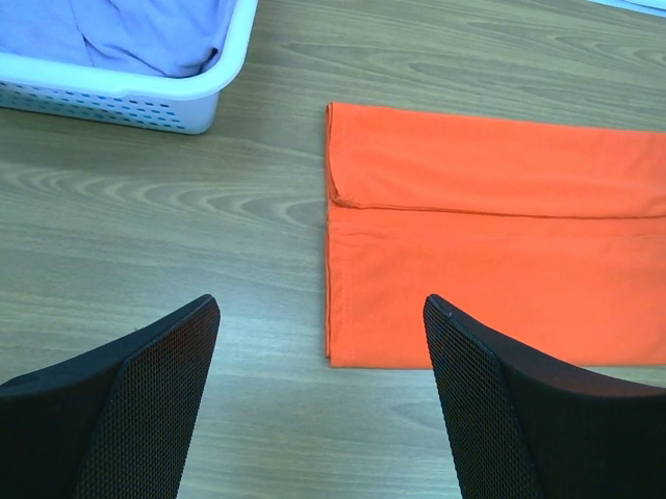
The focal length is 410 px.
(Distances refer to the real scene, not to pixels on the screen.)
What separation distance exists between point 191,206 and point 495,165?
0.886 ft

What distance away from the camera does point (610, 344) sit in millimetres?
338

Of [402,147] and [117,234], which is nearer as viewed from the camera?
[117,234]

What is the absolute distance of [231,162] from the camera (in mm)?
341

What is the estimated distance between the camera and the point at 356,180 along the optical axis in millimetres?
342

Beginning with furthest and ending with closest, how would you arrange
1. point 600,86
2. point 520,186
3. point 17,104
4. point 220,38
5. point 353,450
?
point 600,86 > point 520,186 > point 17,104 > point 353,450 > point 220,38

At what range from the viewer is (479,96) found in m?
0.40

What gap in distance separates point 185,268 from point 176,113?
11.4cm

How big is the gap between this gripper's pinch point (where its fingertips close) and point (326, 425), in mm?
177

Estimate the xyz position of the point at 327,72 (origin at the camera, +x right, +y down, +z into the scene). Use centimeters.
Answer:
(-0.8, -17.2, 38.1)

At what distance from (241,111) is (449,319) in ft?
0.99

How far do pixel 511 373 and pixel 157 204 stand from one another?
0.31m

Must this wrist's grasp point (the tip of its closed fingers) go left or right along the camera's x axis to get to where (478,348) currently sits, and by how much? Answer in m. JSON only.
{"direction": "right", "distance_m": 0.039}

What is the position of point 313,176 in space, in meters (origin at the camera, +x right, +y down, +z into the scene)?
(-0.019, -0.068, 0.348)

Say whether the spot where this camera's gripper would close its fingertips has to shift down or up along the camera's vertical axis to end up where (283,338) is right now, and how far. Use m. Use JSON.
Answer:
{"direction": "down", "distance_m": 0.046}

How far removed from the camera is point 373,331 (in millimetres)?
313

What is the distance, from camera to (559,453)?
6.2 centimetres

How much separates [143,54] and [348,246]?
0.21 m

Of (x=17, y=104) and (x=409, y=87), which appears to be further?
(x=409, y=87)

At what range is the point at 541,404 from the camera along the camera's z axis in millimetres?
66

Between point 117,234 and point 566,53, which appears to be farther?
point 566,53

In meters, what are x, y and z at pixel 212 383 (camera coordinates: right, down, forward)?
(-0.088, 0.091, 0.289)

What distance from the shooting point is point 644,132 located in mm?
413

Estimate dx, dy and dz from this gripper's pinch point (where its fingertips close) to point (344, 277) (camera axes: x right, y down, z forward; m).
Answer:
(0.013, 0.001, 0.173)

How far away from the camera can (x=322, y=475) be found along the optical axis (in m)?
0.28

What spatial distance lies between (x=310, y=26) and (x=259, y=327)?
294 millimetres

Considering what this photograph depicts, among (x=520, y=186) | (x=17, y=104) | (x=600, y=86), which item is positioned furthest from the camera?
(x=600, y=86)
